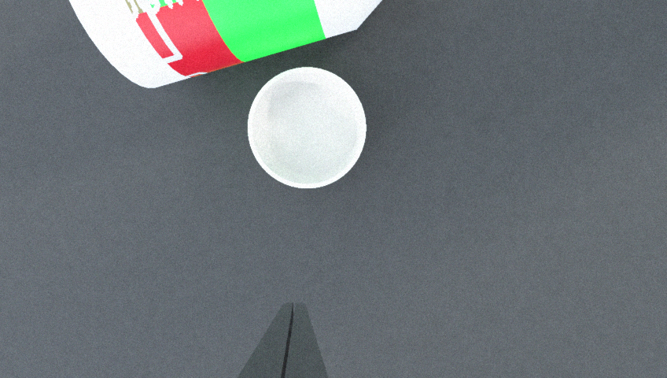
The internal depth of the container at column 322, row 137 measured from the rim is 15 millimeters.
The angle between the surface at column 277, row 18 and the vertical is 30 degrees.
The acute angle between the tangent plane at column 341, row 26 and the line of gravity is 4 degrees.
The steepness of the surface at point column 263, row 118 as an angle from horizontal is 79 degrees.
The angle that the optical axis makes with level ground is 82 degrees.
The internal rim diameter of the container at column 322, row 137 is 41 millimeters.
